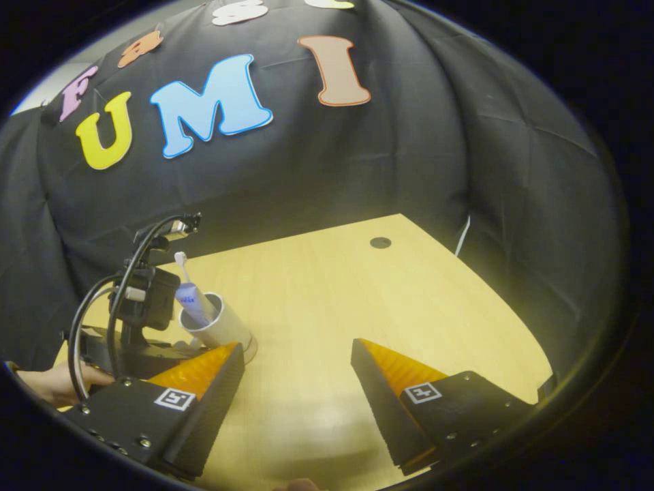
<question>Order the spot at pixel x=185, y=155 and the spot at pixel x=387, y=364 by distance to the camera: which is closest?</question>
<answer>Going with the spot at pixel x=387, y=364.</answer>
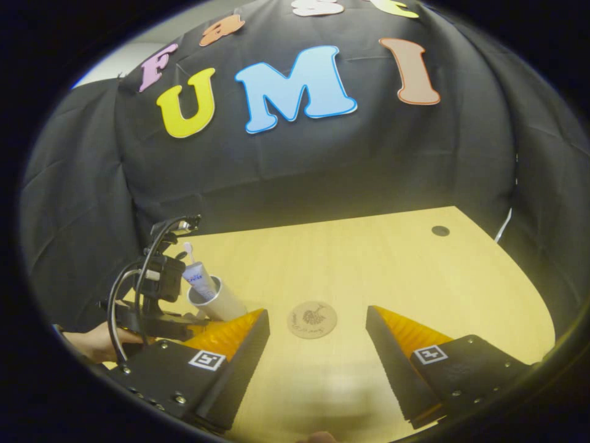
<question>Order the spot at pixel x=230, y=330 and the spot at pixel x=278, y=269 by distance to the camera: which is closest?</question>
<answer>Going with the spot at pixel x=230, y=330.</answer>
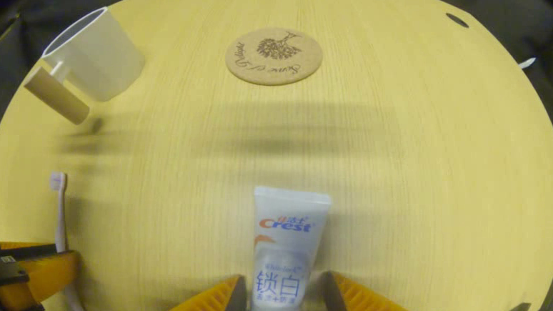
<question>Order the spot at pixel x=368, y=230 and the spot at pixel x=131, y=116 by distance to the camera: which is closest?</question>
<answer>Going with the spot at pixel x=368, y=230.</answer>
